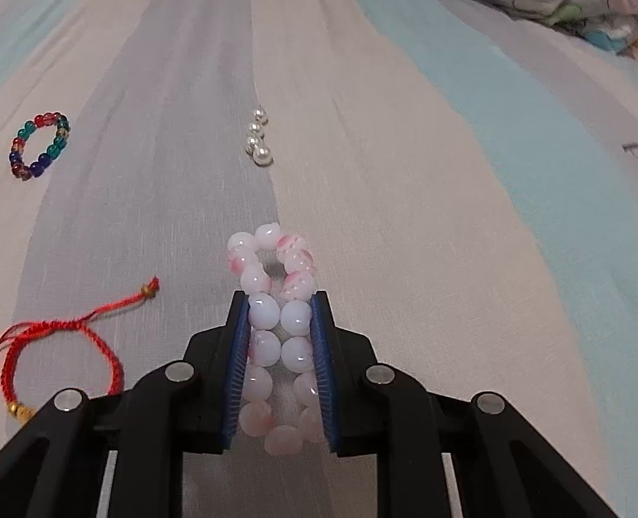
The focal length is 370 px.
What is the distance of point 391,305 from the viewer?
0.175 m

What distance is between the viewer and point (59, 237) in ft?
0.566

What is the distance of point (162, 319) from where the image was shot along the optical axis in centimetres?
15.9

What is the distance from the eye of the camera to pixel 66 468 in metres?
0.045

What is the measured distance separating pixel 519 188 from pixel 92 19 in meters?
0.533

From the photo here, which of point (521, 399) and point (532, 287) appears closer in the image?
point (521, 399)

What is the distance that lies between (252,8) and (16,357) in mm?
428

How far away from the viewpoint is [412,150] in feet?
0.759

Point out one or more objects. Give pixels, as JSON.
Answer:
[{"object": "pink-and-white bead bracelet", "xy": [277, 297]}]

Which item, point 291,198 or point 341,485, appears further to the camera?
point 291,198

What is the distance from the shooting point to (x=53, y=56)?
0.287 meters

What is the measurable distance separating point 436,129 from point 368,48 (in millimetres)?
134

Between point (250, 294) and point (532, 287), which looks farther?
point (532, 287)

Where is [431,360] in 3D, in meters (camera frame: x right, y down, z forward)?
(0.053, 0.049, 0.163)

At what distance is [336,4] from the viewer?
384 mm

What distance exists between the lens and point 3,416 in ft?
0.386

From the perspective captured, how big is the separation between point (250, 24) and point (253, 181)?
0.794 feet

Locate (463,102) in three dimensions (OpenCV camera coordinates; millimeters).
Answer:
(125, -128, 271)
